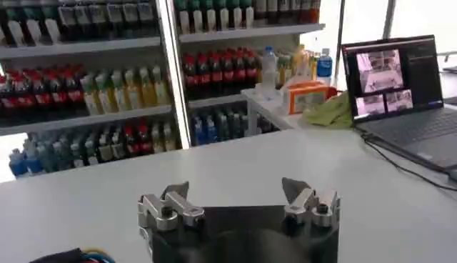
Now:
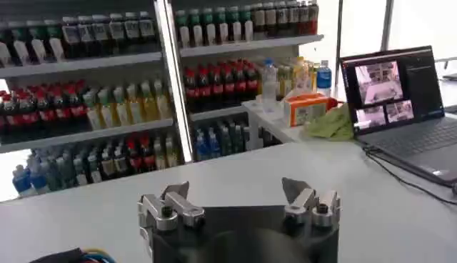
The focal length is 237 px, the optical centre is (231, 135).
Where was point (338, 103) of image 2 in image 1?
[338, 92]
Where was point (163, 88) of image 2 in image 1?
[161, 75]
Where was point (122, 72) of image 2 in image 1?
[120, 57]
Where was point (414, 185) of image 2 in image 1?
[412, 172]
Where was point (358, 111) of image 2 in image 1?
[357, 100]
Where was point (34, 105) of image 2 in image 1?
[30, 88]
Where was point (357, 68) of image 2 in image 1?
[358, 55]
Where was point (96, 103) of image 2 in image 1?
[93, 88]
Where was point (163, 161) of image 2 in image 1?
[161, 148]
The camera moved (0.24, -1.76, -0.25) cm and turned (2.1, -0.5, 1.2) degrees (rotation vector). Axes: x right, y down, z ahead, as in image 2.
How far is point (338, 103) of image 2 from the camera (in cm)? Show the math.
In image 1: (338, 92)
Lens distortion: small
Without the rotation = (338, 92) rotated by (-2.1, 0.5, -1.2) degrees = (339, 99)
Shift in y = 99 - 103 = -4 px, too small to triangulate
Estimated depth: about 98.1 cm
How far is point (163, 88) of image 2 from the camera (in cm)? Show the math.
In image 1: (161, 75)
Lens distortion: small
Without the rotation = (161, 75) rotated by (-2.1, 0.5, -1.2) degrees = (163, 86)
Shift in y = 86 - 88 = -2 px, too small to triangulate
Estimated depth: about 131.7 cm
